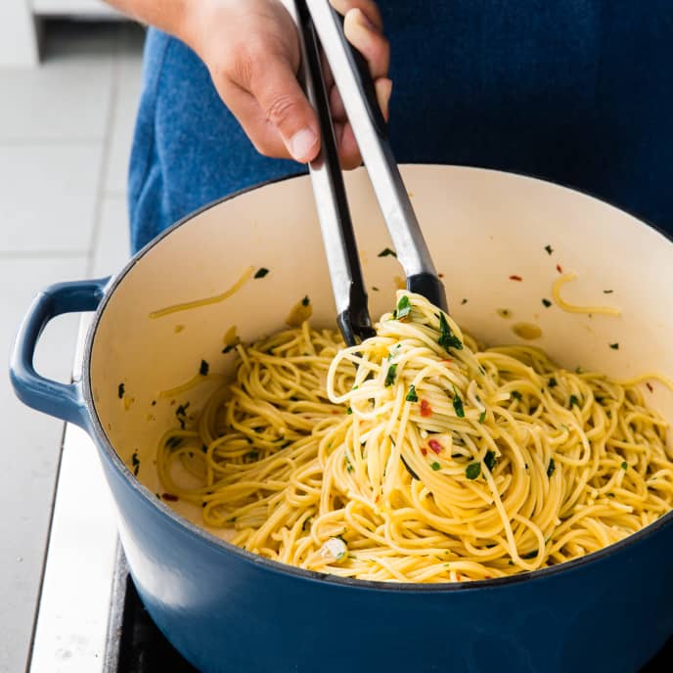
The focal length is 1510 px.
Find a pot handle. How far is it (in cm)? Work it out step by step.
Location: (27, 342)
Edge pixels: (41, 411), (63, 284)
Apparent size = √((63 - 41)² + (411 - 284)²) = 129 px
Real size ≈ 6.5 cm
Depth = focal length × real size / apparent size = 1510 × 6.5 / 129 = 76.1 cm
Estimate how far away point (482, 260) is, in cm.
94.4
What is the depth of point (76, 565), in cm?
85.6
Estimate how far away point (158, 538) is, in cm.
69.2
